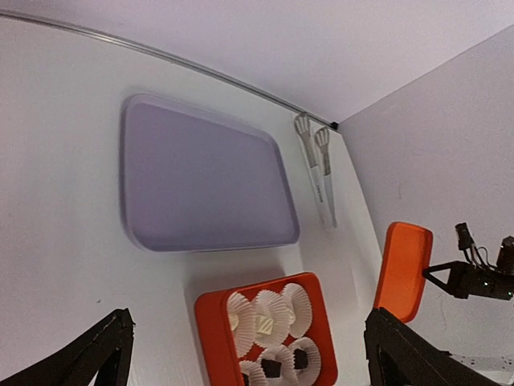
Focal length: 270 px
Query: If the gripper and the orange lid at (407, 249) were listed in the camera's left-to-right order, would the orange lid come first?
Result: No.
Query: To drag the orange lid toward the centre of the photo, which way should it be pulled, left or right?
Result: Left.
